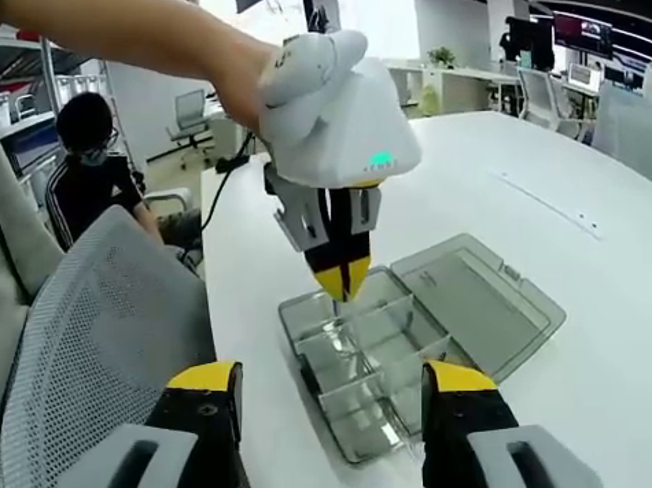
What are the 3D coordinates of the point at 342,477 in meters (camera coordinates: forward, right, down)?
(0.169, 0.014, 0.180)

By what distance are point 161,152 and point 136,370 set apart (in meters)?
4.637

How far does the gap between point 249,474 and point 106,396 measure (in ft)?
0.439

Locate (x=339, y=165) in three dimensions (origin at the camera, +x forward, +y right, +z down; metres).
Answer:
(0.122, 0.006, -0.034)

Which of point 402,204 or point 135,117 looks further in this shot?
point 135,117

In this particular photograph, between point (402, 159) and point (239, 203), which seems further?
point (239, 203)

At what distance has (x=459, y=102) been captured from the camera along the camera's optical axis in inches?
134.77

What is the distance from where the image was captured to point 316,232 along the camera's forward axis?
0.207m

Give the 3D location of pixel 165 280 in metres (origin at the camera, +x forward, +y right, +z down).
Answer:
(0.316, -0.197, 0.046)

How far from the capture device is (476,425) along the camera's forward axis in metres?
0.063

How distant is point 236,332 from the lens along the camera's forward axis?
301 millimetres

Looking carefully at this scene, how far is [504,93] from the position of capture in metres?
3.161

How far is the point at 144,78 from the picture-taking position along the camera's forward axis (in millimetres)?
3148

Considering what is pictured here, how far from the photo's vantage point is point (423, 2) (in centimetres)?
362.3

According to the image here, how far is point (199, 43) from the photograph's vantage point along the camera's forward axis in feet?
0.507

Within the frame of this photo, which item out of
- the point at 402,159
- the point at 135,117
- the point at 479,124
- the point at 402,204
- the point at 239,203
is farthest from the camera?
the point at 135,117

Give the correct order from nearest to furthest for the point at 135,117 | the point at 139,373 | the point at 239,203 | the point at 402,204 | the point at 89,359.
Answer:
the point at 89,359 → the point at 139,373 → the point at 402,204 → the point at 239,203 → the point at 135,117

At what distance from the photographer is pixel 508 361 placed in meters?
0.196

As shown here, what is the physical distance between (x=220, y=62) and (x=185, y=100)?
3979 mm

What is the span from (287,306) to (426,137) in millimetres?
693

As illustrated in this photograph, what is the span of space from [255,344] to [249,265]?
0.453ft

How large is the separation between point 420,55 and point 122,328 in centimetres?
562.7
